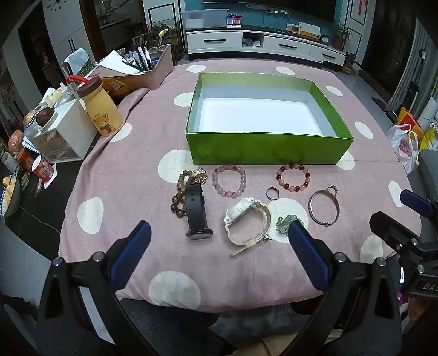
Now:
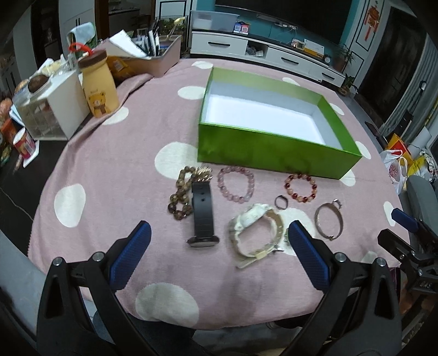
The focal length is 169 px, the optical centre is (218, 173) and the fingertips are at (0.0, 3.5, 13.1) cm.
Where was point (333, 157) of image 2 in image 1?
[327, 144]
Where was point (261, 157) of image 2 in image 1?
[252, 154]
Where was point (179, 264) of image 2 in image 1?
[182, 255]
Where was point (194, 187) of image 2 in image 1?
[187, 189]
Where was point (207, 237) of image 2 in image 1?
[199, 230]
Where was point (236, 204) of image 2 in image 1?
[229, 199]
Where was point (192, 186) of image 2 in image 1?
[186, 188]
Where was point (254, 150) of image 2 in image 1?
[245, 148]
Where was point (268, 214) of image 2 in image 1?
[257, 206]
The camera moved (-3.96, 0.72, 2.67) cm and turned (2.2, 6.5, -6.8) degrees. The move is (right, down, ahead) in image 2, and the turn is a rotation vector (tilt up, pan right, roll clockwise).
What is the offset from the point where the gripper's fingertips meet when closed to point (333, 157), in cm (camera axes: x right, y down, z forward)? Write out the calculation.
In image 1: (327, 144)
Lens distortion: too large to triangulate
Depth ≈ 21.9 cm
Right of the camera ≈ 18.0 cm
Down from the camera ≈ -2.5 cm
From the fingertips = (right, down, depth) - fingertips = (18.0, -2.5, 21.9) - (0.0, 3.5, 13.1) = (18.0, -6.0, 8.8) cm
Between the fingers? no
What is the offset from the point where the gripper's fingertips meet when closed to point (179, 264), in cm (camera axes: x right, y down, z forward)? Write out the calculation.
In image 1: (182, 255)
Lens distortion: large, but it mostly cancels out here
With the camera's turn undone = (182, 255) rotated by (-2.2, -6.5, 6.8) degrees = (150, 260)
Shift in x = 150 - 179 = -29 px
Pixels from centre = 150 - 218 = -68 px
Depth = (focal length · move right - pixels from centre · move ahead) / shift = (169 · (-3.96) - (-68) · 2.67) / (-29) = (-669.24 - (-181.56)) / (-29) = -487.68 / (-29) = 16.8 cm
Right of the camera ≈ -4.5 cm
Down from the camera ≈ 10.4 cm
From the fingertips = (right, down, depth) - fingertips = (-4.5, 10.4, 16.8) - (0.0, 3.5, 13.1) = (-4.5, 6.9, 3.7) cm
Between the fingers? no
